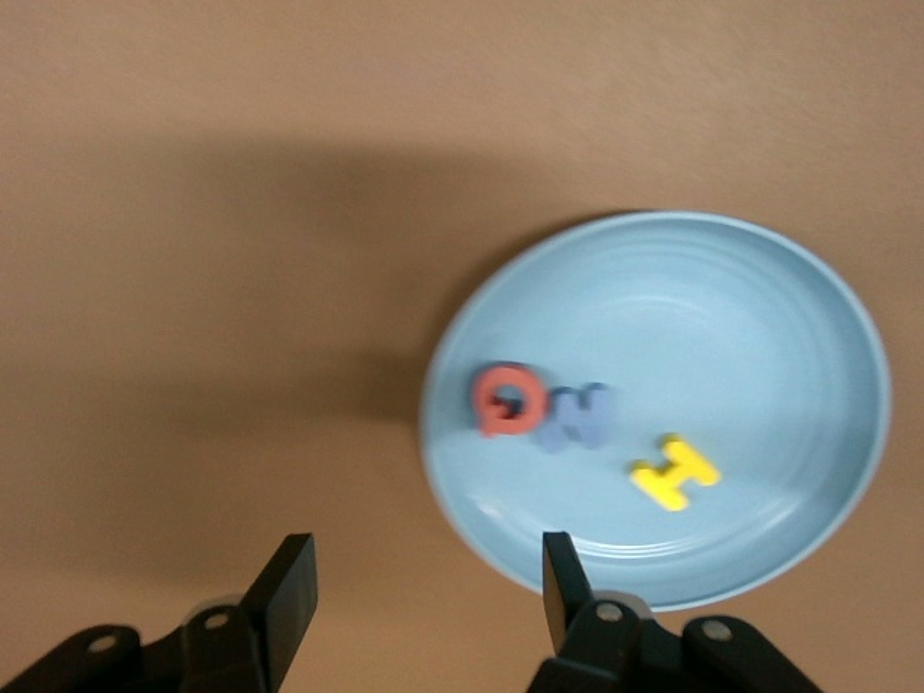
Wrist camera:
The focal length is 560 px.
How about the red letter near (x=495, y=417), does it exceed 2cm across? True or false?
=> true
Range to the red letter near (x=495, y=417)? Report lengths in cm.
=> 25.8cm
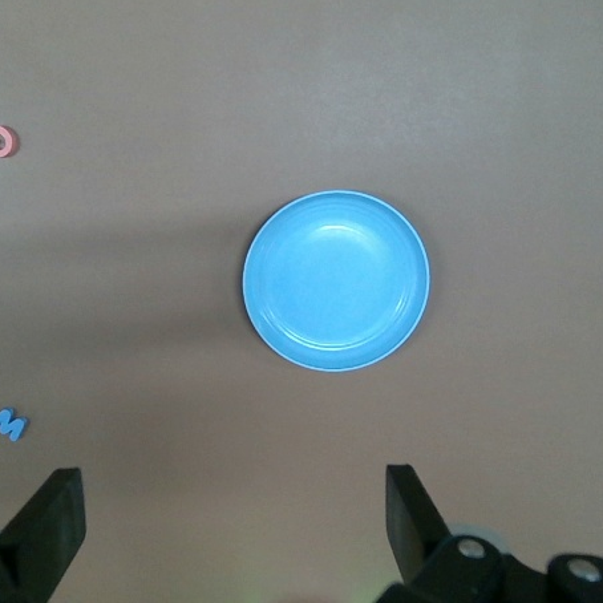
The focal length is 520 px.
How about the blue plate, does it exceed 30cm across? True or false?
=> false
Range to the blue plate? Report lengths in cm.
=> 56.0cm
